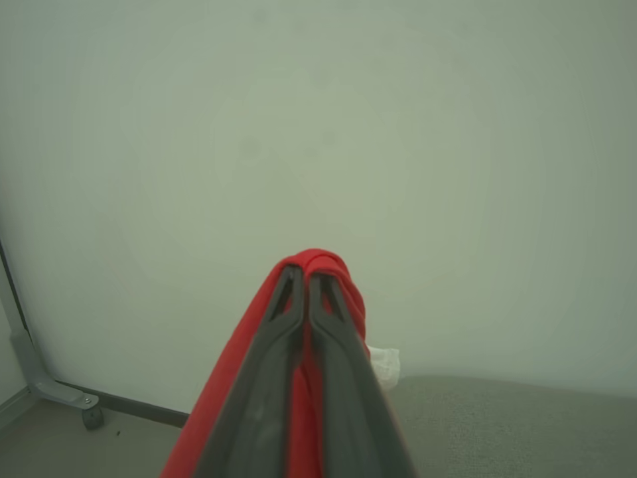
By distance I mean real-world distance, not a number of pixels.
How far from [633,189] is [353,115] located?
0.367 metres

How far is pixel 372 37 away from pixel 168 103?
0.332 metres

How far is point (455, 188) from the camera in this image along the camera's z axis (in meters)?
0.459

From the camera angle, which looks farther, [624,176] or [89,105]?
[89,105]

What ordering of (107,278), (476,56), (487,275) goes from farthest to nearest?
(107,278) → (487,275) → (476,56)

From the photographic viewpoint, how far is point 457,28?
0.411m

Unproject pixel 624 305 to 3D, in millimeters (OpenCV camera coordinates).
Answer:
(425, 92, 431)

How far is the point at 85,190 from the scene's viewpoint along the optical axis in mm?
648

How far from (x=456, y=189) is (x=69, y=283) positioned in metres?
0.822

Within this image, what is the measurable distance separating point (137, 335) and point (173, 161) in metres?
0.408

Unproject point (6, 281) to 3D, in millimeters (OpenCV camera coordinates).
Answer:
(-737, 100, 756)

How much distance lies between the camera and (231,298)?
0.622 m

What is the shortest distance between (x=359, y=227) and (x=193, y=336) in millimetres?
427

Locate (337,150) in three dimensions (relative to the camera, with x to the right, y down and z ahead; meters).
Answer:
(0.029, -0.130, 0.493)

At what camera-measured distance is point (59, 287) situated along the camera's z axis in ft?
2.455

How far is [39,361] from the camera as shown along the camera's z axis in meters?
0.811

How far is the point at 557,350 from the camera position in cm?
47.6

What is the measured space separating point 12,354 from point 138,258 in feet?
1.554

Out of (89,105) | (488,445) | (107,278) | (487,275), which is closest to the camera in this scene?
(488,445)

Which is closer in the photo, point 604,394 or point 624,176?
point 624,176

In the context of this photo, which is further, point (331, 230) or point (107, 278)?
point (107, 278)

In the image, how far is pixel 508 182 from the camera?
43.8cm

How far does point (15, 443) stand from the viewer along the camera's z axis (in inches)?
28.15
